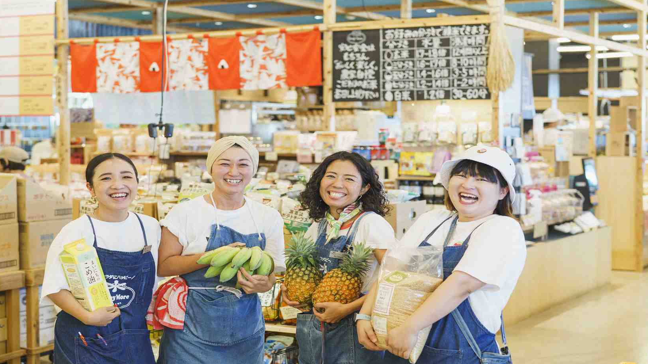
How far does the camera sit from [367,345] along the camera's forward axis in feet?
8.97

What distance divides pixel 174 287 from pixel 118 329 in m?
0.28

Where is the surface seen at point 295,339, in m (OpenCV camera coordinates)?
(-0.17, 0.95, 4.91)

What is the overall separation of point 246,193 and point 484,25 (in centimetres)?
286

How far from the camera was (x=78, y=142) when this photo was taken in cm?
1200

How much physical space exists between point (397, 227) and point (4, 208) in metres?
2.67

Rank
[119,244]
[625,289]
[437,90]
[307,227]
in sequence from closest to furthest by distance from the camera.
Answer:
[119,244] < [307,227] < [437,90] < [625,289]

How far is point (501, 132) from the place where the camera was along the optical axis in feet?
22.9

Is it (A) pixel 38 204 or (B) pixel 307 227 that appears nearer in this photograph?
(B) pixel 307 227

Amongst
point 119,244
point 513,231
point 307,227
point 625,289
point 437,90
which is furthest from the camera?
point 625,289

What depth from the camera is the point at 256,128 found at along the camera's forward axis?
37.8ft

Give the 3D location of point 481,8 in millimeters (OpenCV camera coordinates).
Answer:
(2072, -2284, 10740)

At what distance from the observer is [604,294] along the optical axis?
884 cm

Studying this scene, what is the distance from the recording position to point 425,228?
2898 mm

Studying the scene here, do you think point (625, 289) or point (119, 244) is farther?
point (625, 289)

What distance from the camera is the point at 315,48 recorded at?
7.56 meters

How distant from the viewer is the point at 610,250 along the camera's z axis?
9.58 m

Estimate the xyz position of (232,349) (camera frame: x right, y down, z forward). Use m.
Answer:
(-0.37, 0.68, 3.34)

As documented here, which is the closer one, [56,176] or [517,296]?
[517,296]

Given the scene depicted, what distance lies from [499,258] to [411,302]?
32 centimetres

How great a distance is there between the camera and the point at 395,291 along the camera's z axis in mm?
2645

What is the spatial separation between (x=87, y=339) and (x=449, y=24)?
481cm

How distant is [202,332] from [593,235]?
665 cm
